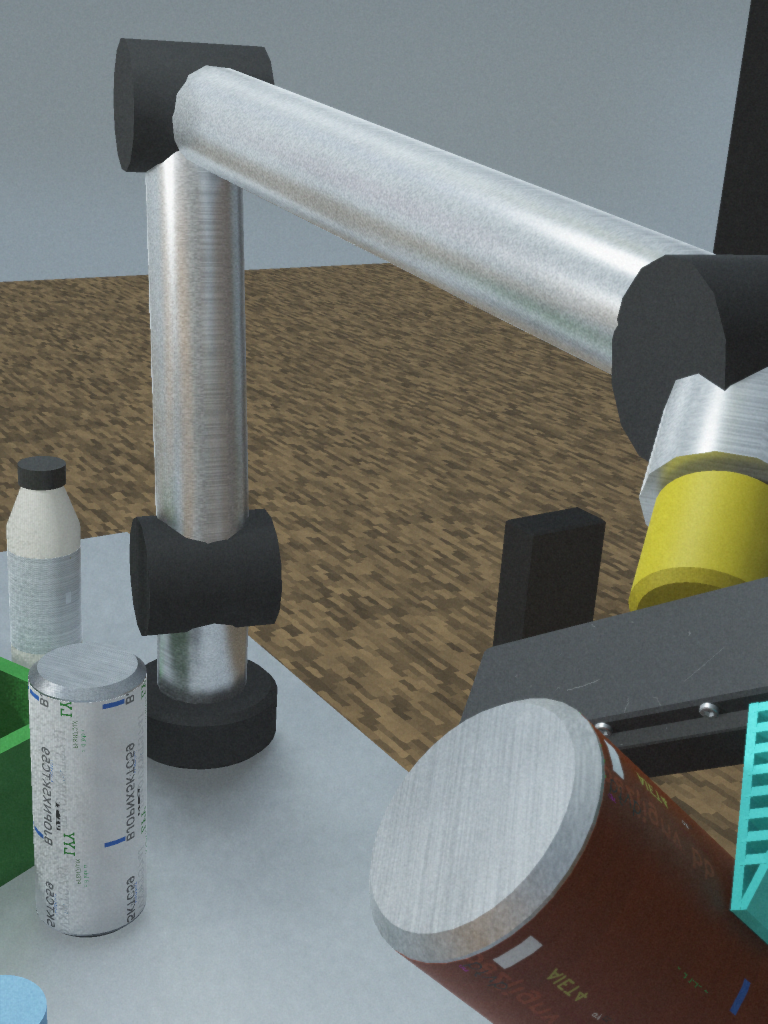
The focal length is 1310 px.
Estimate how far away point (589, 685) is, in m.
0.370
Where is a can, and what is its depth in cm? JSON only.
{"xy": [89, 787], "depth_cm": 59.1}
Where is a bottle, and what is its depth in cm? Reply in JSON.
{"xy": [43, 563], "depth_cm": 83.6}
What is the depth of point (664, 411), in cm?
42.6
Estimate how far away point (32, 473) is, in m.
0.824
